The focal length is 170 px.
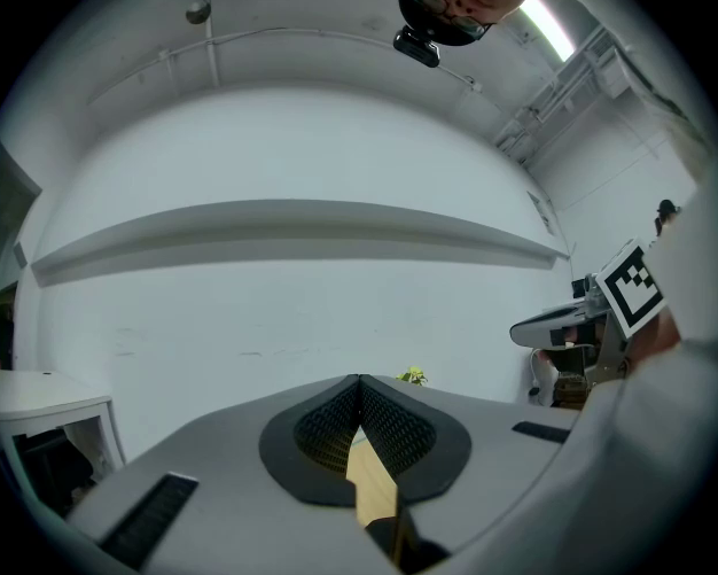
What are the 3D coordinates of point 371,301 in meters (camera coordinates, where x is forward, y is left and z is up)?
(0.695, -0.049, -0.056)

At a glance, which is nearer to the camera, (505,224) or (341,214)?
(341,214)

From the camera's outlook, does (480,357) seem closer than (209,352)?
No

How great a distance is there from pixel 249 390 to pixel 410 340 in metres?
0.642

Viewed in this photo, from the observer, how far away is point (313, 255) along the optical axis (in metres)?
0.686

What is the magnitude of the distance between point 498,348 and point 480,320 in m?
0.232

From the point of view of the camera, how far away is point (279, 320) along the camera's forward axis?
1.919 ft

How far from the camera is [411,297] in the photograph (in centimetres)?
74.8

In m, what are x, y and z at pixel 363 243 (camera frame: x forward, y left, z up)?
(0.760, -0.018, 0.195)

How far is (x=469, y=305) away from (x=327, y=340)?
29.48 inches

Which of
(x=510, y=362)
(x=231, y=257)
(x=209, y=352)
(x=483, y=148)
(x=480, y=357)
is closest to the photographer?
(x=209, y=352)

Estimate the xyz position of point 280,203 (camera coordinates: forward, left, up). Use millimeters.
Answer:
(553, 280, 300)

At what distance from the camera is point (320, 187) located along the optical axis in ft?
1.904

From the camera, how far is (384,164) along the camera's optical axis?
2.321 ft

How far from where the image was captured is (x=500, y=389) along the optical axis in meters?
0.770

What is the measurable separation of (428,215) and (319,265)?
52.6cm

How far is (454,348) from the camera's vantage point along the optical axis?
0.742 meters

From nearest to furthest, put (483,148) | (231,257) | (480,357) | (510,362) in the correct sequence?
(231,257), (480,357), (510,362), (483,148)

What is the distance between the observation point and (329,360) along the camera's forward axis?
59.1cm

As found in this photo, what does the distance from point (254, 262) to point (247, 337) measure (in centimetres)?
29.0

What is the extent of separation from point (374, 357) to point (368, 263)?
0.388 m

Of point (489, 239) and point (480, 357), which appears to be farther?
point (489, 239)

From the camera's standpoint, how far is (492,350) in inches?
31.84
